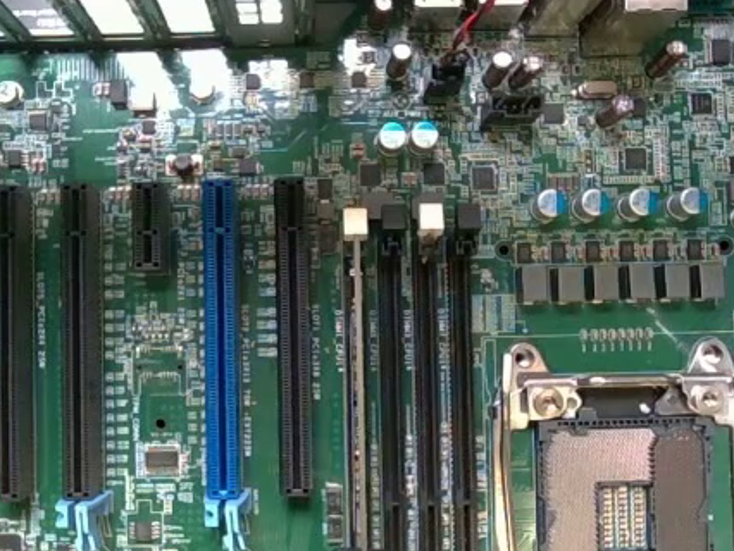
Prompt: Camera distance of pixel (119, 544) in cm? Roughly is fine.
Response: 19 centimeters

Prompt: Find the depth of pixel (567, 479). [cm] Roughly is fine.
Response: 20 centimeters

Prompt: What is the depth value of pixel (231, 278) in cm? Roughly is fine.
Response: 19 centimeters

